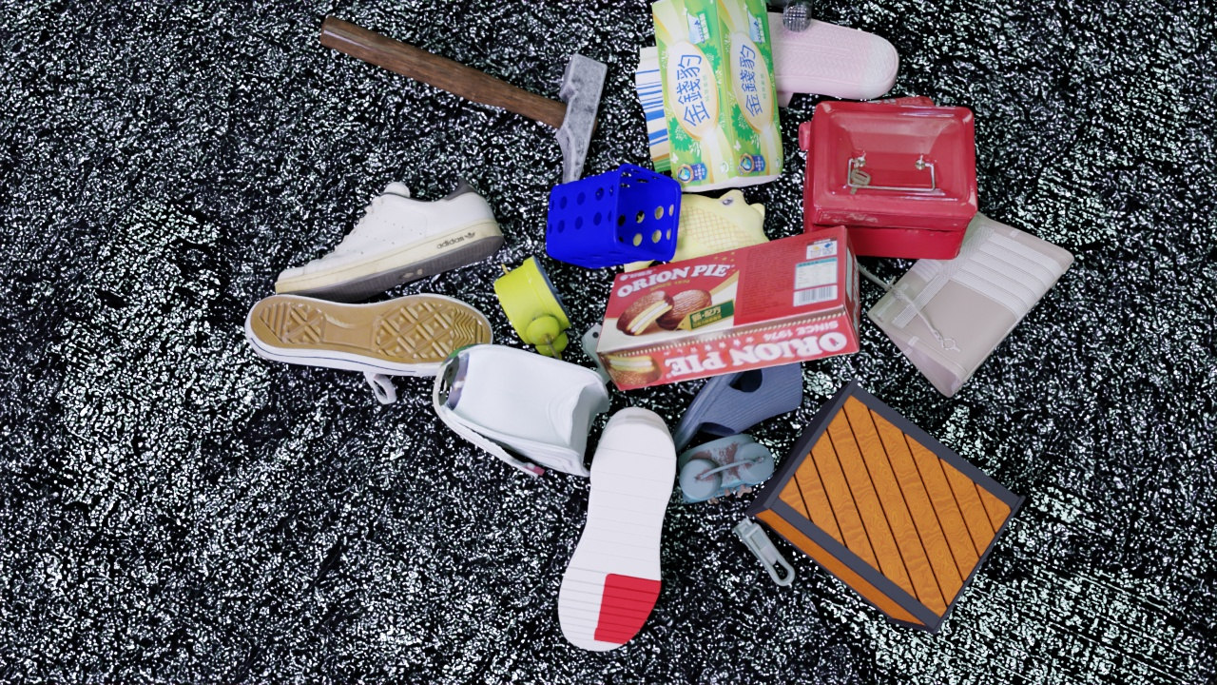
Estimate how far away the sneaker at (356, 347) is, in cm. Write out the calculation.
Edge pixels: (247, 341), (492, 341)
Actual size across the view ~ 25.1 cm
Apparent size = 492 - 247 = 245 px
Focal length ~ 870 px
Depth = focal length * actual size / apparent size = 870 * 25.1 / 245 = 89.1 cm
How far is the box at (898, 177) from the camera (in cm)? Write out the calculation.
Edge pixels: (804, 181), (977, 181)
Actual size across the view ~ 17.4 cm
Apparent size = 977 - 804 = 173 px
Depth = focal length * actual size / apparent size = 870 * 17.4 / 173 = 87.5 cm
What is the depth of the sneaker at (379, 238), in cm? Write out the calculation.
Edge pixels: (274, 287), (493, 213)
Actual size across the view ~ 24.3 cm
Apparent size = sqrt((493 - 274)**2 + (287 - 213)**2) = 231 px
Depth = focal length * actual size / apparent size = 870 * 24.3 / 231 = 91.5 cm
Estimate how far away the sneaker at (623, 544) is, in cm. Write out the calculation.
Edge pixels: (653, 411), (593, 650)
Actual size across the view ~ 23.8 cm
Apparent size = sqrt((653 - 593)**2 + (650 - 411)**2) = 246 px
Depth = focal length * actual size / apparent size = 870 * 23.8 / 246 = 84.2 cm
